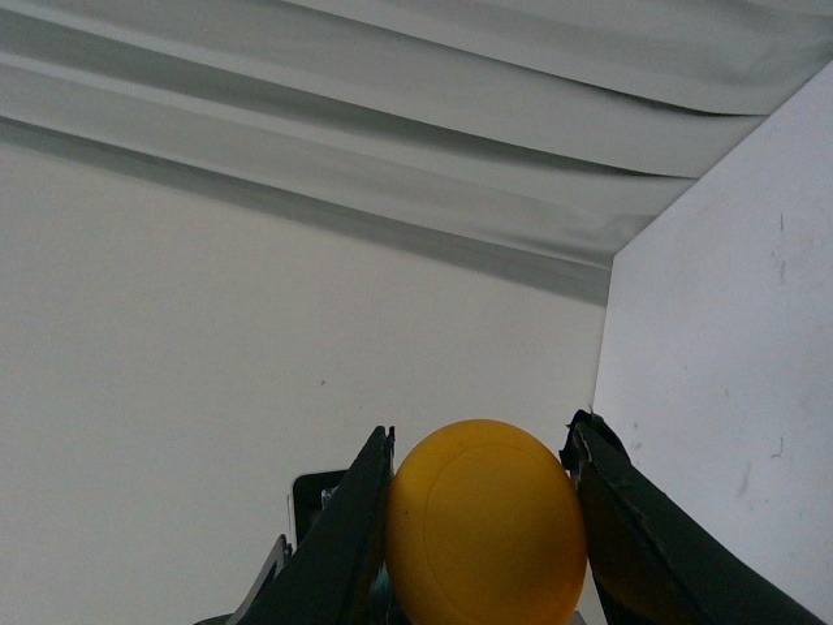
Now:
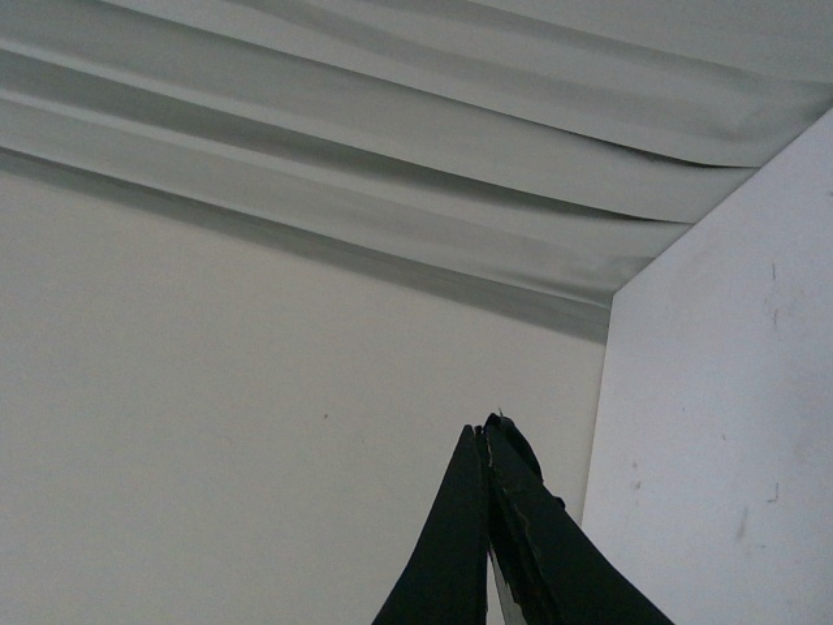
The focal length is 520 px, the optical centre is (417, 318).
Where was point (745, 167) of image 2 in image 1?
[753, 115]
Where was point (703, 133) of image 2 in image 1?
[710, 78]
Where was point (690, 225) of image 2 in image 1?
[694, 180]
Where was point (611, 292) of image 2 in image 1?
[611, 253]
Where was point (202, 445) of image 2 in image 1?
[199, 414]
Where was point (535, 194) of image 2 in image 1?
[534, 149]
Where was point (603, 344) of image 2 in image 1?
[603, 306]
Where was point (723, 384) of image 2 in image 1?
[726, 341]
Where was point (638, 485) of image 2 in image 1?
[639, 444]
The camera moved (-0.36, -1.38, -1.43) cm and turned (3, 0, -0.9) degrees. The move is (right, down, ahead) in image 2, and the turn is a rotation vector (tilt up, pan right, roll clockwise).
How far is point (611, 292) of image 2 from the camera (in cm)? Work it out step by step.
In image 1: (611, 253)
Lens distortion: small
Without the rotation = (611, 253) rotated by (-3, 0, 0.9) degrees = (611, 284)
Parallax in y = 284 - 292 = -8 px, too small to triangulate
Estimated depth ≈ 91.1 cm
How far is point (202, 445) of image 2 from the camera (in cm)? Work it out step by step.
In image 1: (199, 414)
Lens distortion: small
Without the rotation = (199, 414) rotated by (-3, 0, 0.9) degrees = (195, 439)
Parallax in x = 195 - 202 = -7 px, too small to triangulate
Estimated depth ≈ 80.6 cm
